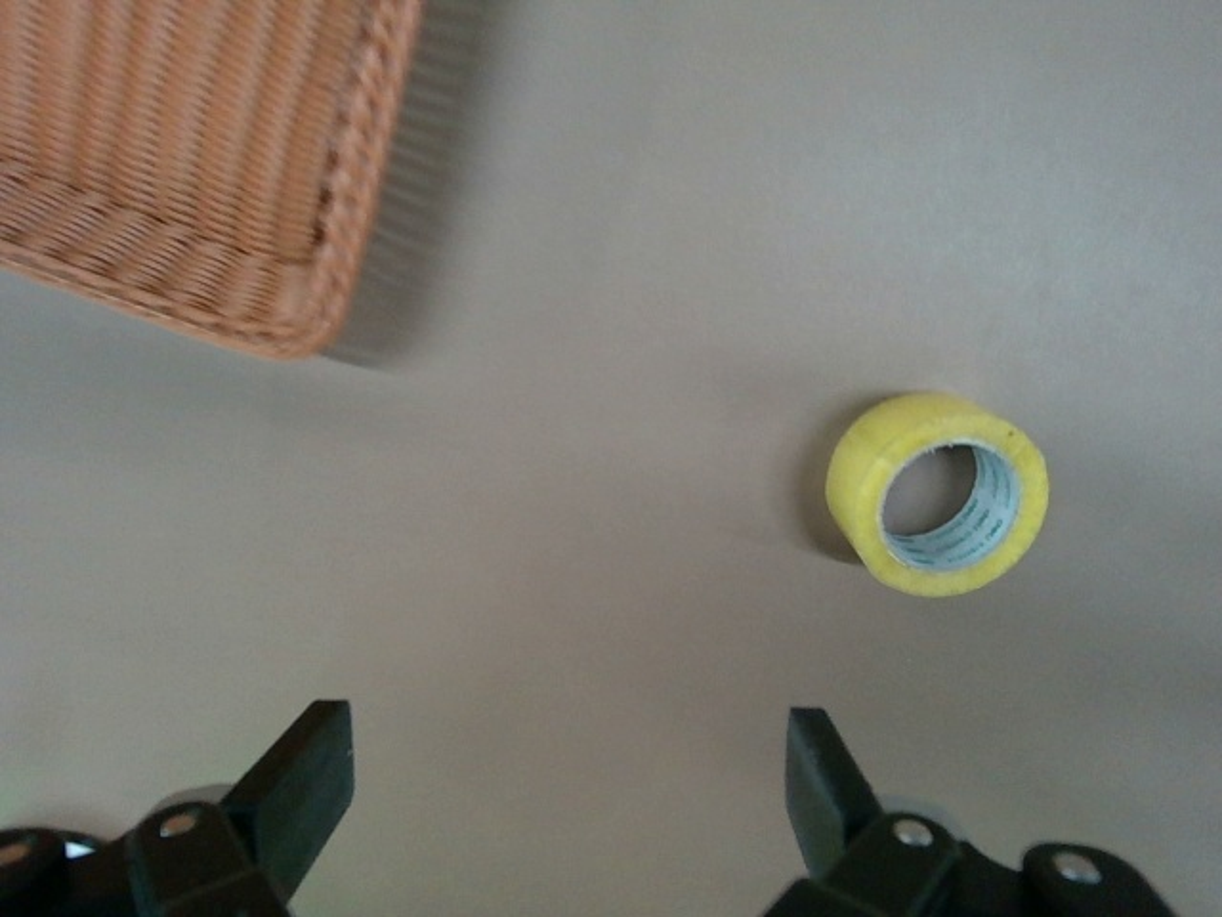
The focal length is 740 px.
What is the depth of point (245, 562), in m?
0.464
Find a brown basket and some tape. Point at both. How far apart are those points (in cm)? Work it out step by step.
Brown basket: at (193, 144), depth ≈ 38.1 cm
Tape: at (951, 558), depth ≈ 43.2 cm
Difference across the image ≈ 47.1 cm
Depth difference = 43.2 − 38.1 = 5.1 cm
Straight-line distance = √(difference across the image² + depth difference²) = √(47.1² + 5.1²) = 47.4 cm
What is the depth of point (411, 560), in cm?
46.5
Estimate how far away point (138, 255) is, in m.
0.371
